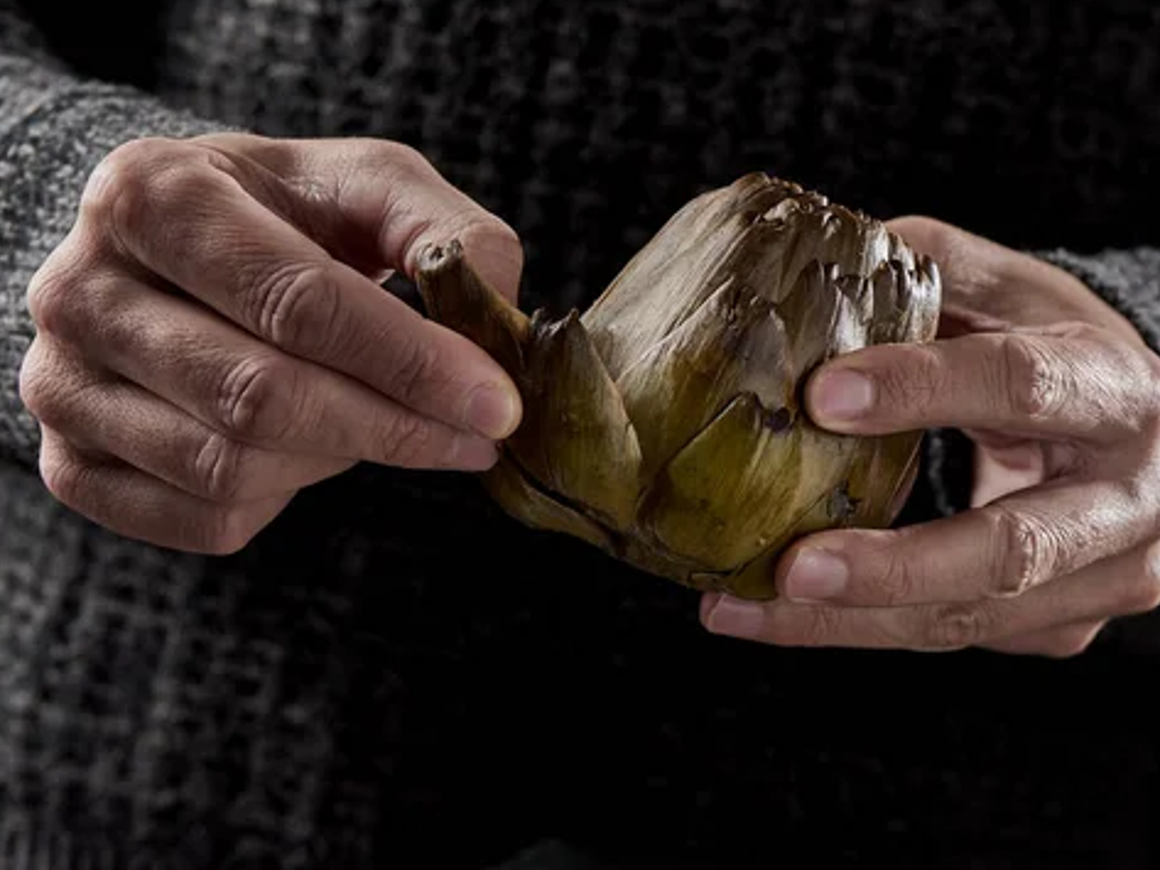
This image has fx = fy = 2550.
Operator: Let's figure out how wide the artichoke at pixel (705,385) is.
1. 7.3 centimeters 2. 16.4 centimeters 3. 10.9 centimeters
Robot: 1
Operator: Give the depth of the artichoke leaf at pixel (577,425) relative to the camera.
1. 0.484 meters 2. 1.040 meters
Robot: 1
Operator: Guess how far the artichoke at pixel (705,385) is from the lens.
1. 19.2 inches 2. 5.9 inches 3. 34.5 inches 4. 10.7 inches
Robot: 1
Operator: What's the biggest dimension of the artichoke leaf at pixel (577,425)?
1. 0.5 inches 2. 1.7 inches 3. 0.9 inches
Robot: 2
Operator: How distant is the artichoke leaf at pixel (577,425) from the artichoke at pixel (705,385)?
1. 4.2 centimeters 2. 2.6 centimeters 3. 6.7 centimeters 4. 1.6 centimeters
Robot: 2
